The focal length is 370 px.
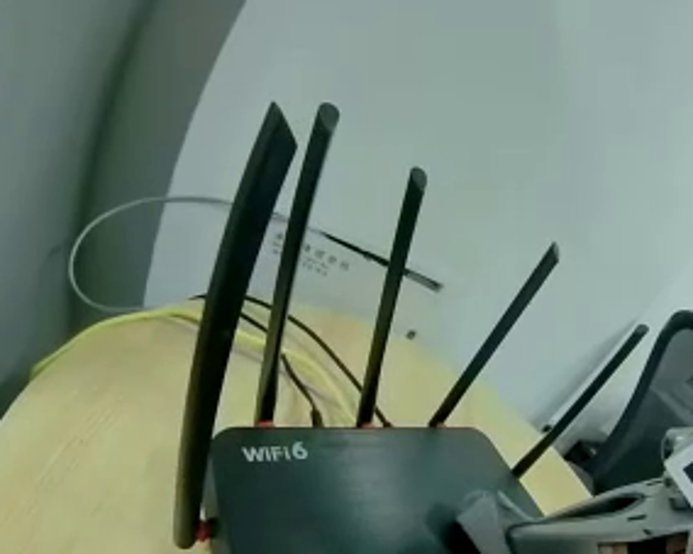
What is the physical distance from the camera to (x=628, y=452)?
1.952ft

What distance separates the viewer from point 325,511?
0.18 m

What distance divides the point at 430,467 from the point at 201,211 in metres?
0.42

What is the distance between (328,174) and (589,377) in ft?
2.46

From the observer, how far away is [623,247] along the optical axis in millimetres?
586

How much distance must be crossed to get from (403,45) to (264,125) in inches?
15.91

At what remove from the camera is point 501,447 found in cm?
38.0

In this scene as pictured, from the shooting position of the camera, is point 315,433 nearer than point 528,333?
Yes

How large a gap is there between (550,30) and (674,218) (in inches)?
18.19

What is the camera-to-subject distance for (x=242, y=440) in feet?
0.69

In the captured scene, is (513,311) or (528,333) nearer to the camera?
(513,311)

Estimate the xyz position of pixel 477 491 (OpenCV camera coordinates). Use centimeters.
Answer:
(9.5, 16.5, 23.7)

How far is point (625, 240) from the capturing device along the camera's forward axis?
1.897 ft

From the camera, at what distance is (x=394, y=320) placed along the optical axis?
1.811ft

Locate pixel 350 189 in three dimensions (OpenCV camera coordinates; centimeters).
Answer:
(0.3, -11.6, 50.5)

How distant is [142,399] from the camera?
262 millimetres

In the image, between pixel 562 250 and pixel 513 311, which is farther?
pixel 562 250

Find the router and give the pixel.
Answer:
(342, 499)
